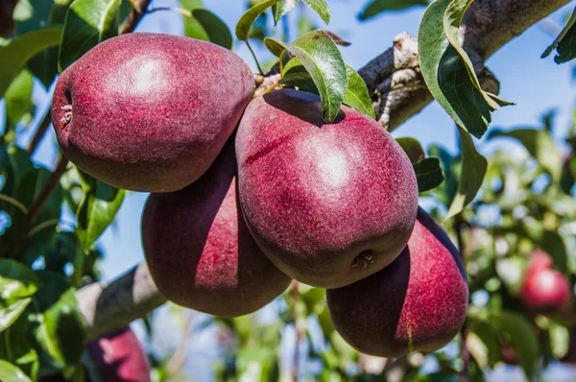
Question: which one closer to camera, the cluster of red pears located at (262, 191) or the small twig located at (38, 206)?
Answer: cluster of red pears

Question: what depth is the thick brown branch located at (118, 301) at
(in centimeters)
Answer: 53.7

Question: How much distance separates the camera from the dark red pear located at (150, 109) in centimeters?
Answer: 40.4

